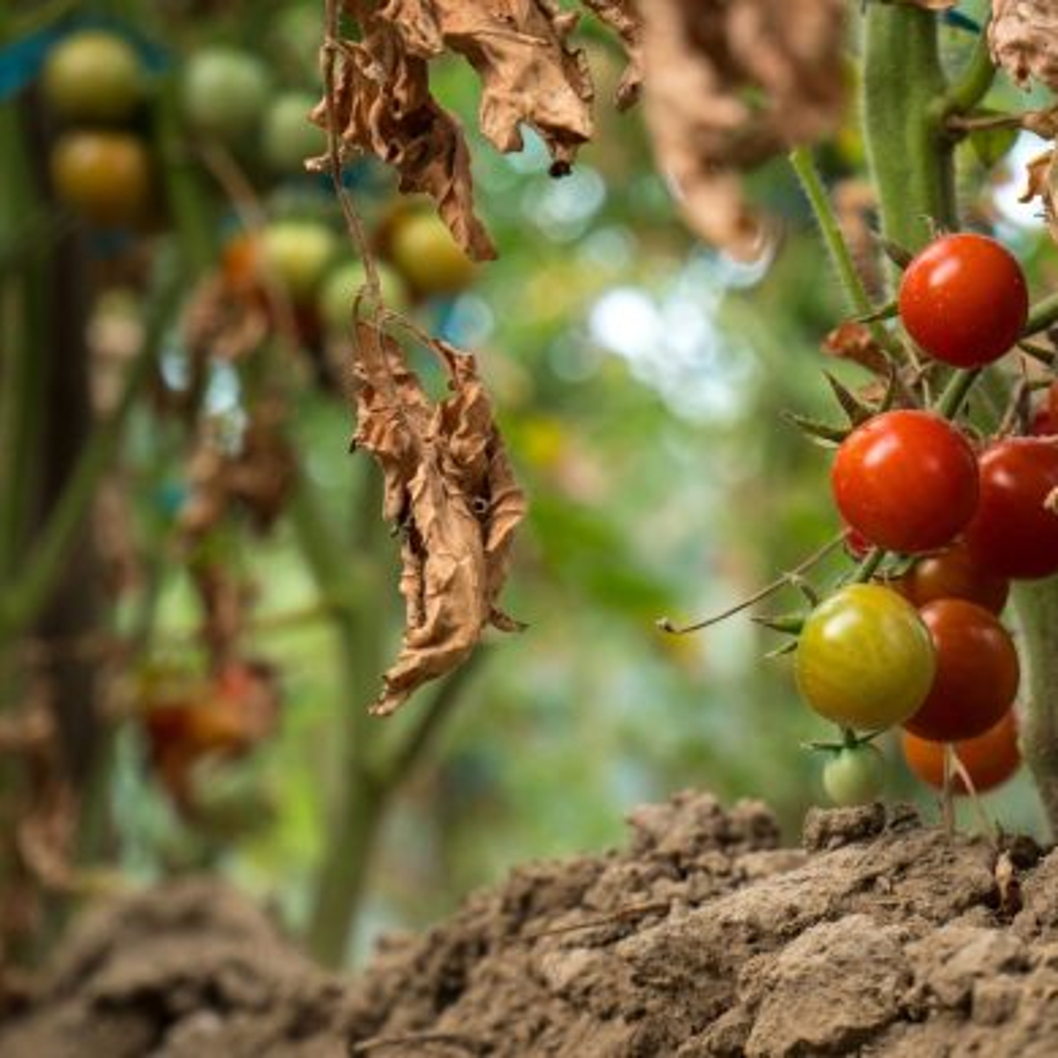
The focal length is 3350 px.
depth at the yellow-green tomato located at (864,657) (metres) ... 0.989
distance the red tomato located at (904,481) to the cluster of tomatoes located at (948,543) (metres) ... 0.037
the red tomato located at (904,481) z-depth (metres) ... 0.987
